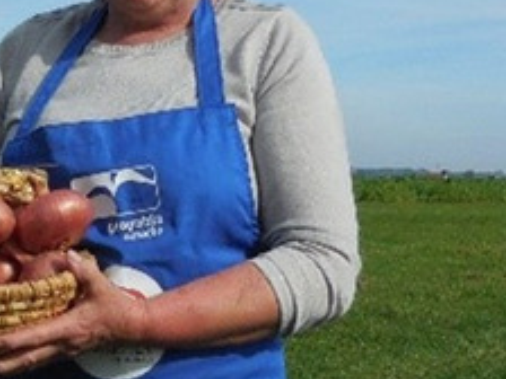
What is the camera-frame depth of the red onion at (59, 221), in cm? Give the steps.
Opposite edges: (16, 217), (94, 217)
True size across the view ≈ 11.6 cm
Apparent size = 94 - 16 = 78 px
Focal length ≈ 1410 px
Distance = focal length · true size / apparent size = 1410 · 11.6 / 78 = 209.7 cm
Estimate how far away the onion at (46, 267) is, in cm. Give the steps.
Opposite edges: (21, 269), (68, 263)
True size across the view ≈ 7.0 cm
Apparent size = √((68 - 21)² + (269 - 263)²) = 47 px
Distance = focal length · true size / apparent size = 1410 · 7.0 / 47 = 210.0 cm
